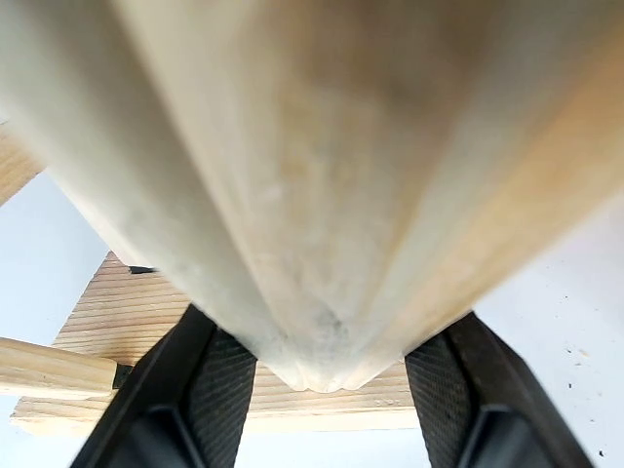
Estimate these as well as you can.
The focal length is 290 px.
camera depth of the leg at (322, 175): 1.7 inches.
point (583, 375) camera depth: 6.5 inches.
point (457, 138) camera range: 1.6 inches.
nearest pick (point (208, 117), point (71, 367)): Point (208, 117).
